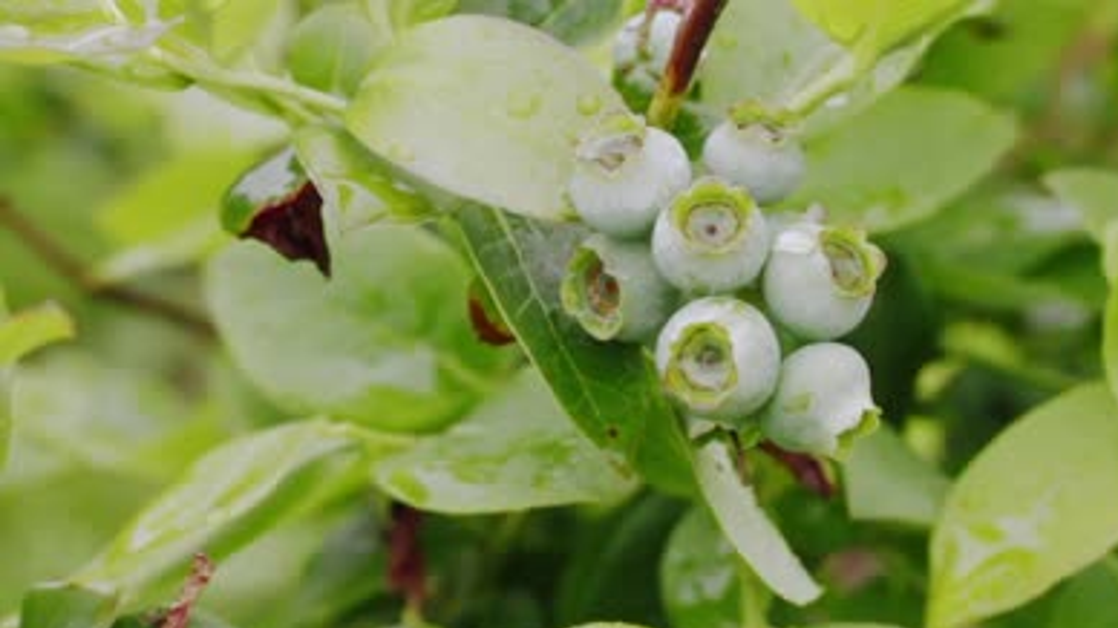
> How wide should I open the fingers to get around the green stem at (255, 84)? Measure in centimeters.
0.2
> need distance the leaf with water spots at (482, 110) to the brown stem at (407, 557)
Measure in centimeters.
8.7
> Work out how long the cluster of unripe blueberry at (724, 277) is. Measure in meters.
0.037
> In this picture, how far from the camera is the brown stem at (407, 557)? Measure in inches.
13.2
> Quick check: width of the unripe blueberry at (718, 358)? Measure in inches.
0.4
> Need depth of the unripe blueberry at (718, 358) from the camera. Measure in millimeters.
254
